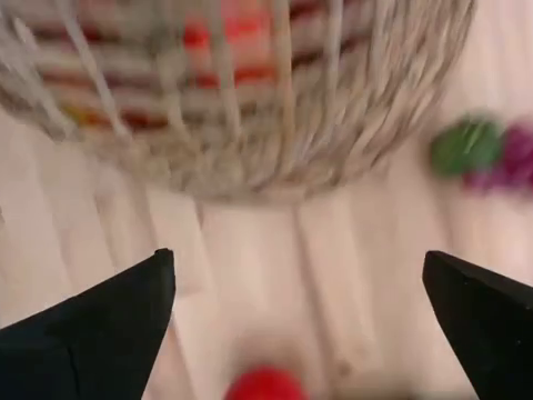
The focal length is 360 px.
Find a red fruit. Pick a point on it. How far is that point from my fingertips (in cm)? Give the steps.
Where the fingertips would meet: at (305, 262), depth ≈ 10.9 cm
Red fruit: at (265, 383), depth ≈ 32.1 cm
Ahead = object depth - fingertip depth = 32.1 - 10.9 = 21.2 cm
Right of the fingertips ≈ -1.5 cm
Down from the fingertips ≈ 14.5 cm
Total distance = √(ahead² + right² + down²) = √(21.2² + (-1.5)² + 14.5²) = 25.7 cm
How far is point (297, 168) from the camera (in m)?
0.312
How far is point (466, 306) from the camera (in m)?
0.088
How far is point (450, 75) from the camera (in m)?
0.305
